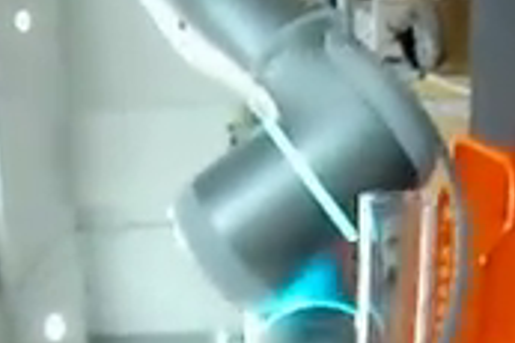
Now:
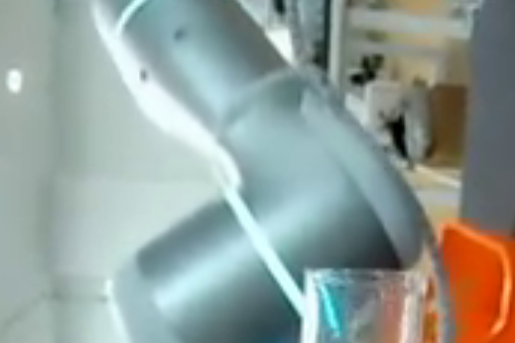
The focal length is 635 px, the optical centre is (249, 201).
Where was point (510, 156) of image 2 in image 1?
[512, 78]
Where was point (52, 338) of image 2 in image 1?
[80, 271]
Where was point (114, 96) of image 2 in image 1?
[123, 28]
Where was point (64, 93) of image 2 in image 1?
[73, 29]
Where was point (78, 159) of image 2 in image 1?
[92, 92]
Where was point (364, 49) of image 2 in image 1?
out of view
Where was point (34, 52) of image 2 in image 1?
out of view
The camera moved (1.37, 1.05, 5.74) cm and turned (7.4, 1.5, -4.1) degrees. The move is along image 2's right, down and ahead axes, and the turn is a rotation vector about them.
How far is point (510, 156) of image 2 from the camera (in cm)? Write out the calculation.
Same point in image 1: (512, 78)
Lens distortion: too large to triangulate
Estimated depth ~ 55.3 cm
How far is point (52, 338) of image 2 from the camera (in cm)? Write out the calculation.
Same point in image 1: (80, 271)
Lens distortion: too large to triangulate
Estimated depth ~ 531.6 cm
